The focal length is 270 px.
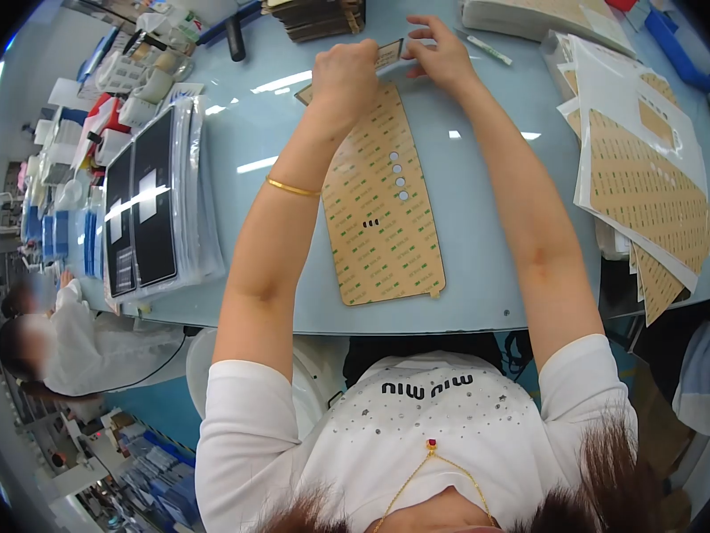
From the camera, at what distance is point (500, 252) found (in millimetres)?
299

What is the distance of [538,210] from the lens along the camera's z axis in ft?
0.736

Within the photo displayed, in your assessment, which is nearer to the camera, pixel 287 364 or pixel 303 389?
pixel 287 364

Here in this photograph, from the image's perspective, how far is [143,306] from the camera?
18.20 inches

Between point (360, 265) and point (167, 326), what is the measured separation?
893 millimetres

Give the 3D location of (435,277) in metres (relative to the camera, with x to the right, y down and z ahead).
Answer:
(0.096, 0.013, 0.314)

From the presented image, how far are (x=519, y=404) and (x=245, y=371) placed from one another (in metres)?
0.242

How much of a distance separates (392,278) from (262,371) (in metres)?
0.188

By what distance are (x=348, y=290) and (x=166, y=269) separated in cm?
26.6

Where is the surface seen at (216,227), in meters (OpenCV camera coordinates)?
(-0.212, -0.062, 0.379)

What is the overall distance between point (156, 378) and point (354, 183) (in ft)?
3.526

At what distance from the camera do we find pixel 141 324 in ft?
2.358

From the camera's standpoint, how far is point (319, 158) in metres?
0.241

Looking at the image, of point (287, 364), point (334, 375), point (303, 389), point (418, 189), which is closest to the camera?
point (287, 364)

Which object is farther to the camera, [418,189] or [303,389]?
[303,389]

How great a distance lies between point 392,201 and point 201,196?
0.934 feet

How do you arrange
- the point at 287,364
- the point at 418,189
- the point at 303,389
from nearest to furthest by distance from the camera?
1. the point at 287,364
2. the point at 418,189
3. the point at 303,389

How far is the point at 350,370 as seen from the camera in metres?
0.575

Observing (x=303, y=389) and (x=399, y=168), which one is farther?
(x=303, y=389)

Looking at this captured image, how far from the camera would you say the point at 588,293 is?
0.189 meters

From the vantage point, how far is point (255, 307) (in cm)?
24.3

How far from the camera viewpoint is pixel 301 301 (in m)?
0.381

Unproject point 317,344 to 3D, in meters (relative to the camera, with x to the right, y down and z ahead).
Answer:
(-0.116, 0.240, 0.815)
